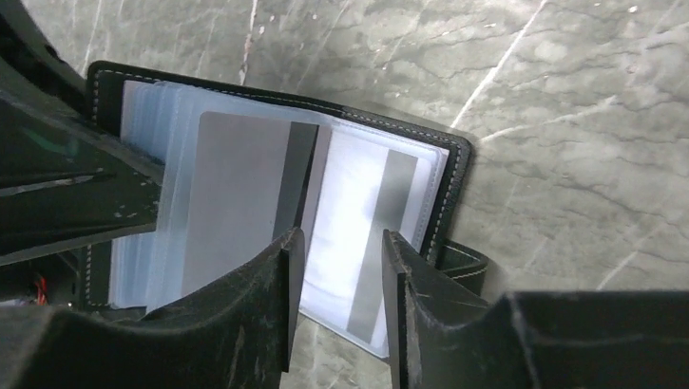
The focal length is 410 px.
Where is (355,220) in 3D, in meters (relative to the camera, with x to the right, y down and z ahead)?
(0.005, 0.011, 0.180)

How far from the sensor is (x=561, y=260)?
0.467 ft

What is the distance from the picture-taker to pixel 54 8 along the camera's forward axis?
360 mm

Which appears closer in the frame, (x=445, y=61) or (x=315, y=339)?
(x=445, y=61)

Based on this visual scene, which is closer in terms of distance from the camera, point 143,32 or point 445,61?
point 445,61

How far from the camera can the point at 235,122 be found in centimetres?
15.6

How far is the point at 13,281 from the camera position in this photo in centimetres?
36.4

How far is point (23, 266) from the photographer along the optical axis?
368 millimetres

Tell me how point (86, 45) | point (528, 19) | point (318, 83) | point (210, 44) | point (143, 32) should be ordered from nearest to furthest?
point (528, 19), point (318, 83), point (210, 44), point (143, 32), point (86, 45)

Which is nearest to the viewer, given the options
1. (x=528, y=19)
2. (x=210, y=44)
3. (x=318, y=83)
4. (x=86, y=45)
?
(x=528, y=19)

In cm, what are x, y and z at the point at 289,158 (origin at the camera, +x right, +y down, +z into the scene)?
(-2.3, -1.5, 17.6)

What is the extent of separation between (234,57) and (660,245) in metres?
0.21

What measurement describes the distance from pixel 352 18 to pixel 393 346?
0.14 metres

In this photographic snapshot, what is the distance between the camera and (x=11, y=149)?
138 millimetres

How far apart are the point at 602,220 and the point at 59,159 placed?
185mm

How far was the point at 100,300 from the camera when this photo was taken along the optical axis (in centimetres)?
18.3

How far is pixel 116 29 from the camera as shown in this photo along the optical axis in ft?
1.00

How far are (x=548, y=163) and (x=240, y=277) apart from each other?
0.361ft

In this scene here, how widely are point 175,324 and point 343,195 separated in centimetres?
11.8

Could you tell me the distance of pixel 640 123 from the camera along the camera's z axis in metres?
0.13

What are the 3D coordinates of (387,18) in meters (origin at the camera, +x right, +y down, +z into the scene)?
(0.018, -0.076, 0.175)

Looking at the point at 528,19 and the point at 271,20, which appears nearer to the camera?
the point at 528,19

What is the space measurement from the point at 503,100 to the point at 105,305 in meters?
0.19
